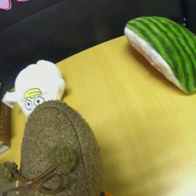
nearer item, the yellow wooden table @ (187, 143) vs the spot at pixel (17, 51)	the yellow wooden table @ (187, 143)
the spot at pixel (136, 42) depth	36.2 cm
depth reading for the spot at pixel (131, 18)	69.6 cm
